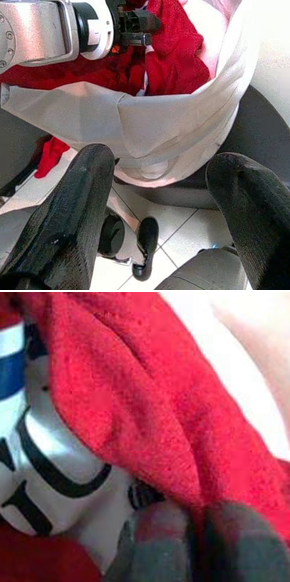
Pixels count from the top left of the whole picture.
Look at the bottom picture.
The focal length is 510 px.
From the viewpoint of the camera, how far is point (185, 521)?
8.3 centimetres

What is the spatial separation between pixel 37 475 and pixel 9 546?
24mm

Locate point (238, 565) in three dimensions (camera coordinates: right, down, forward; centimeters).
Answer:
(1.3, 1.8, 6.8)

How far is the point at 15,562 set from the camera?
0.435ft

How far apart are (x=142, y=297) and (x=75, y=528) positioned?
0.198 ft

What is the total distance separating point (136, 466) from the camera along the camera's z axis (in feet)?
0.308

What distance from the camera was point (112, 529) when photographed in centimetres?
12.5

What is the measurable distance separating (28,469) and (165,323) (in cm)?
4.9

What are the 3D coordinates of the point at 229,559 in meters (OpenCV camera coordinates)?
(0.012, 0.017, 0.071)

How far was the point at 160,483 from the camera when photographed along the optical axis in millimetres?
93

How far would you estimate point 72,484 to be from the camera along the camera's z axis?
0.121m

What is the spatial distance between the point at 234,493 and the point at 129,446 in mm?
26

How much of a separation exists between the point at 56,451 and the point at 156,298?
4.5cm

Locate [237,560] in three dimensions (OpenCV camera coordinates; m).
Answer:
(0.013, 0.017, 0.069)

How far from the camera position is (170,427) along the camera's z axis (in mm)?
96

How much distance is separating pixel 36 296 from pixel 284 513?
0.232 ft

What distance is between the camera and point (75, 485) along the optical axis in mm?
121

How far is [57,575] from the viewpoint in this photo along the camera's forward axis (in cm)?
12.9
